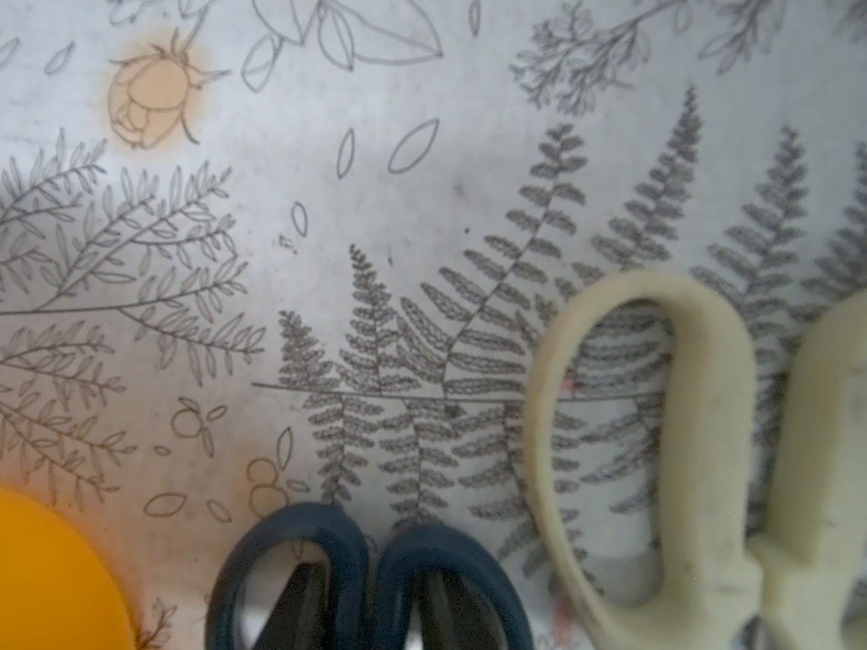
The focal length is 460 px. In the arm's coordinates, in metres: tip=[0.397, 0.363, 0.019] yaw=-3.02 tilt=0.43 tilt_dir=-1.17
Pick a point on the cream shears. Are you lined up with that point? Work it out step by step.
Cream shears: at (705, 414)
Where the gripper would land: (374, 586)
Offset right in the picture ~ 0.059 m
Offset up in the picture ~ 0.037 m
Picture right, in the arm's axes = (cos(yaw), sin(yaw)) = (cos(-3.02), sin(-3.02)) = (-0.993, -0.121)
Picture up, in the arm's axes = (-sin(yaw), cos(yaw)) = (0.121, -0.993)
Move = offset right * picture right + offset up * picture up = 0.059 * (-0.993, -0.121) + 0.037 * (0.121, -0.993) = (-0.054, -0.044) m
Target = tip + move = (0.397, 0.363) + (-0.054, -0.044) = (0.343, 0.319) m
Length of the move = sqrt((-0.054)**2 + (-0.044)**2) = 0.070 m
Lined up (within 0.02 m)? 0.070 >= 0.02, so no
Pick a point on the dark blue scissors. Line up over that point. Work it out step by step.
Dark blue scissors: at (291, 519)
Where the gripper would land: (374, 586)
Offset right in the picture ~ -0.017 m
Offset up in the picture ~ 0.013 m
Picture right, in the arm's axes = (cos(yaw), sin(yaw)) = (cos(-3.02), sin(-3.02)) = (-0.993, -0.121)
Picture up, in the arm's axes = (-sin(yaw), cos(yaw)) = (0.121, -0.993)
Move = offset right * picture right + offset up * picture up = -0.017 * (-0.993, -0.121) + 0.013 * (0.121, -0.993) = (0.018, -0.011) m
Target = tip + move = (0.397, 0.363) + (0.018, -0.011) = (0.415, 0.352) m
Length of the move = sqrt(0.018**2 + (-0.011)**2) = 0.021 m
Lined up to begin with (within 0.02 m)? 0.021 >= 0.02, so no
